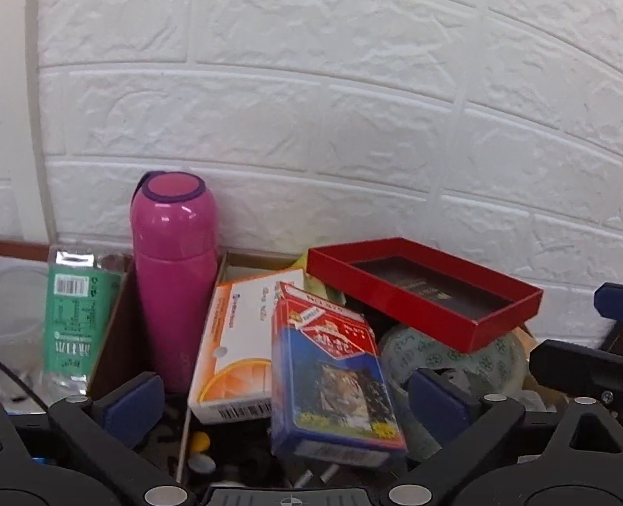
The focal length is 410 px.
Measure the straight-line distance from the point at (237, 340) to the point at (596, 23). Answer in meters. approximately 0.372 m
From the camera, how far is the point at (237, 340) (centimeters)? approximately 23.8 cm
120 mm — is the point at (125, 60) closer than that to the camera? no
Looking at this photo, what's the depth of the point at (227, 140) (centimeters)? approximately 29.3 cm
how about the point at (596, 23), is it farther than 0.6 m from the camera no
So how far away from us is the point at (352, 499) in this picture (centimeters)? approximately 5.9 cm
